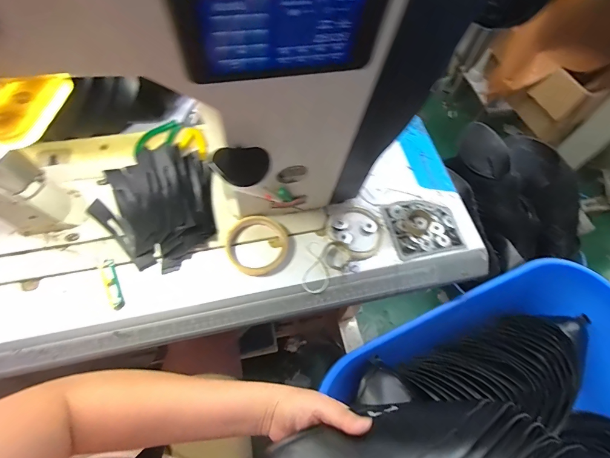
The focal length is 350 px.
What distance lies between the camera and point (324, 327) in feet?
3.938

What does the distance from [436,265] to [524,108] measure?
4.224ft

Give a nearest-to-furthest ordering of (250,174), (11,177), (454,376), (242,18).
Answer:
(242,18) < (250,174) < (11,177) < (454,376)

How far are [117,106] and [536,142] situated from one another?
1.411 meters

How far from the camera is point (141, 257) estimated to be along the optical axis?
51.3 centimetres

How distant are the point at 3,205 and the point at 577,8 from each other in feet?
5.348

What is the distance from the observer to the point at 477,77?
164.2 cm

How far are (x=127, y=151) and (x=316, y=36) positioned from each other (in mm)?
445

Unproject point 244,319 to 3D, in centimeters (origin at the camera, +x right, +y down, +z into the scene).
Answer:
(-8.7, 13.0, 50.2)

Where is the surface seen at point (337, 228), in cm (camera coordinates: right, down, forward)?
(5.1, 0.0, 55.5)

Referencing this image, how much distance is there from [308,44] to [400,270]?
36.8 cm

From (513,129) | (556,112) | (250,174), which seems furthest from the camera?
(513,129)

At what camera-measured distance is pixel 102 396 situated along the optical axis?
0.337m

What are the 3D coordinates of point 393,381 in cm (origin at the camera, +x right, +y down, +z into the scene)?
(13.7, 23.9, 54.7)

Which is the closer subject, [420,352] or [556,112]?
[420,352]

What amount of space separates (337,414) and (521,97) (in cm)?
157.9

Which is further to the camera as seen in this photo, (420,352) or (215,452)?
(420,352)

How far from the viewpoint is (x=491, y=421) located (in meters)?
0.317

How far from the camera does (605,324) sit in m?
0.640

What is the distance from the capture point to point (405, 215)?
57.3 centimetres

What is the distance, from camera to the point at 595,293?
63.6 cm

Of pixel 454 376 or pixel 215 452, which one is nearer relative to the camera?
pixel 215 452

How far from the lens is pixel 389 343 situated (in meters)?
0.566
